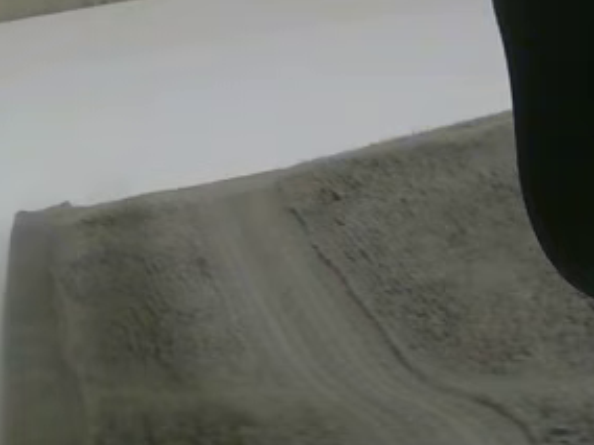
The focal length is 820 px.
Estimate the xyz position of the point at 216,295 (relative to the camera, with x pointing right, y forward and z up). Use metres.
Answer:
(-0.028, 0.285, -0.025)

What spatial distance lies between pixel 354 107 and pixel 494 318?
0.203 m

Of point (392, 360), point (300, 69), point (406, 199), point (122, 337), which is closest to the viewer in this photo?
point (392, 360)

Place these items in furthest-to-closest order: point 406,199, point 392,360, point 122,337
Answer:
point 406,199 → point 122,337 → point 392,360

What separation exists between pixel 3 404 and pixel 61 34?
0.411 metres

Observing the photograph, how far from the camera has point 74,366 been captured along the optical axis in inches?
10.03

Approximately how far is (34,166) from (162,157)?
0.064 m

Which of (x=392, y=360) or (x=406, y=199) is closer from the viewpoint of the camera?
(x=392, y=360)

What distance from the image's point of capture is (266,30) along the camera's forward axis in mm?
551

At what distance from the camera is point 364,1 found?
589 mm

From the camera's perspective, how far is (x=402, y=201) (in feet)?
1.086

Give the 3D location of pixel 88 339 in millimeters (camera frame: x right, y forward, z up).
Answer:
(-68, 268, -38)

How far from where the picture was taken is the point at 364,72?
459 millimetres

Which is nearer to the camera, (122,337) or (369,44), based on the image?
(122,337)

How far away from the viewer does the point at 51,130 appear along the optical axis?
1.408 ft

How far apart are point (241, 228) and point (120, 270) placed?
0.166ft

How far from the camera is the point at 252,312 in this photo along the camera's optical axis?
0.271m

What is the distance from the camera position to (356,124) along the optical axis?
15.77 inches

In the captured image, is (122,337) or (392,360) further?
(122,337)

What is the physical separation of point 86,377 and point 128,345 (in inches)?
0.73

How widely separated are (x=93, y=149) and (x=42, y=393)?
0.181m

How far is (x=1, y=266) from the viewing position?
1.030 ft

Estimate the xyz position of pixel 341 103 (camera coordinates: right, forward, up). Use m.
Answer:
(0.023, 0.423, 0.062)
